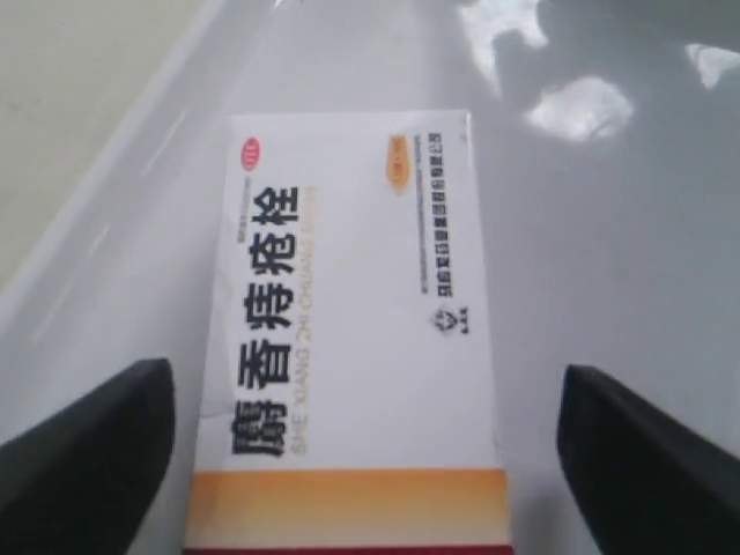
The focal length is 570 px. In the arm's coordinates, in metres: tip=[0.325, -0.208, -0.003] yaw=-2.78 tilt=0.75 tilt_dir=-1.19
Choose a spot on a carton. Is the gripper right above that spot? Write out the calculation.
Carton: at (348, 335)
Going straight down, the gripper lands at: (375, 403)
Offset right in the image: about -0.005 m
Offset up in the image: about 0.012 m
Image right, in the arm's axes = (cos(yaw), sin(yaw)) = (cos(-2.78), sin(-2.78)) = (-0.935, -0.354)
Image up, in the arm's axes = (-sin(yaw), cos(yaw)) = (0.354, -0.935)
Move = offset right * image right + offset up * image up = -0.005 * (-0.935, -0.354) + 0.012 * (0.354, -0.935) = (0.009, -0.009) m
New position = tip + move = (0.325, -0.208) + (0.009, -0.009) = (0.334, -0.217) m
Distance to move = sqrt(0.009^2 + (-0.009)^2) = 0.013 m
Lined up (within 0.02 m)? 0.013 < 0.02, so yes
